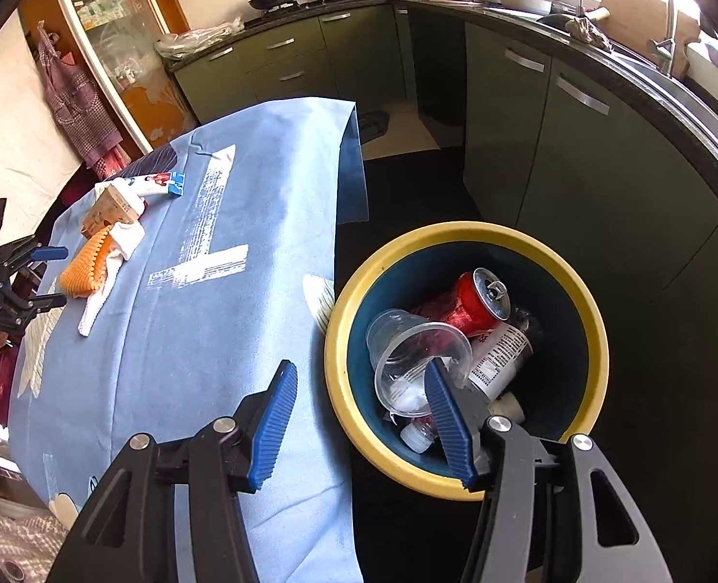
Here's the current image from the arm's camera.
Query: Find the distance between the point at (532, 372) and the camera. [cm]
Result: 26.9 cm
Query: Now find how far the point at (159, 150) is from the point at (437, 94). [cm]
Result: 109.3 cm
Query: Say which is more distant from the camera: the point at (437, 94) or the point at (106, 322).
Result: The point at (437, 94)
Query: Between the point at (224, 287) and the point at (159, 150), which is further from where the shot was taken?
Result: The point at (159, 150)
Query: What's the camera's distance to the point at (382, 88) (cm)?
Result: 147.2 cm
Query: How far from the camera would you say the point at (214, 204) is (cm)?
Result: 27.4 cm
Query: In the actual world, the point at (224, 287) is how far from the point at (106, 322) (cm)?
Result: 16.5 cm
